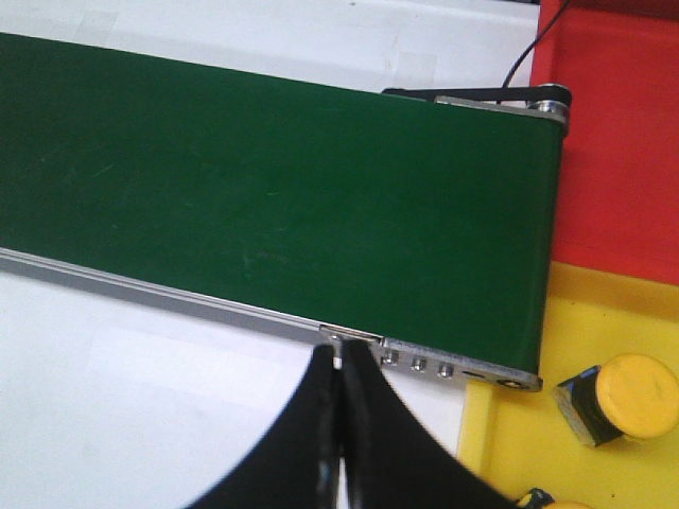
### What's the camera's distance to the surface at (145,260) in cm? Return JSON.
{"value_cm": 29.2}

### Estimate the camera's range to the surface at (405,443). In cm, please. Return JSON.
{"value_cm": 7.5}

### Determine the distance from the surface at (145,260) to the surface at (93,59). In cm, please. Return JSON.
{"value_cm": 15.3}

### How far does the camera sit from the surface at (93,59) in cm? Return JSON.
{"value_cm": 35.0}

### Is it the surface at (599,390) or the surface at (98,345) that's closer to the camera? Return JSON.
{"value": "surface at (599,390)"}

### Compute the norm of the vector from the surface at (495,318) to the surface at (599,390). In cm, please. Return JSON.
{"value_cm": 5.6}

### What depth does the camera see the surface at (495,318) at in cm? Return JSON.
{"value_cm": 26.7}

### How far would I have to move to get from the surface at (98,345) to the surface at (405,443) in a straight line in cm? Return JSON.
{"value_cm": 32.1}

